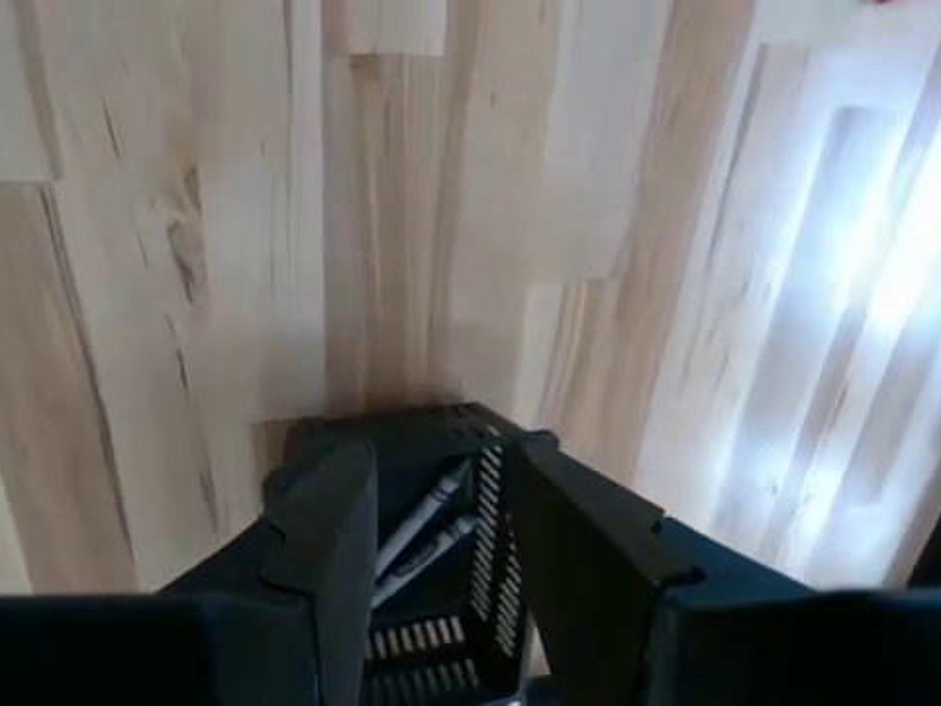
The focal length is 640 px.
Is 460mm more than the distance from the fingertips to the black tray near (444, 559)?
Yes
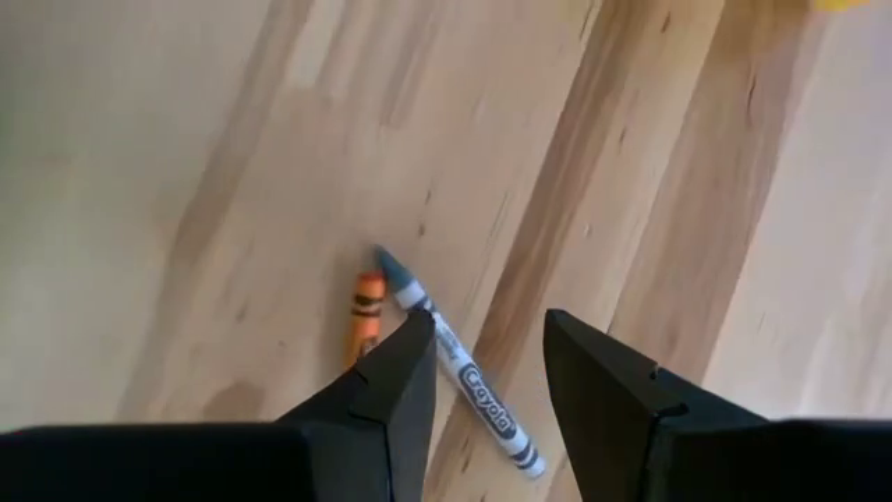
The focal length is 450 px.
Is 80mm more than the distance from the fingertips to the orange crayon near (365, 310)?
Yes
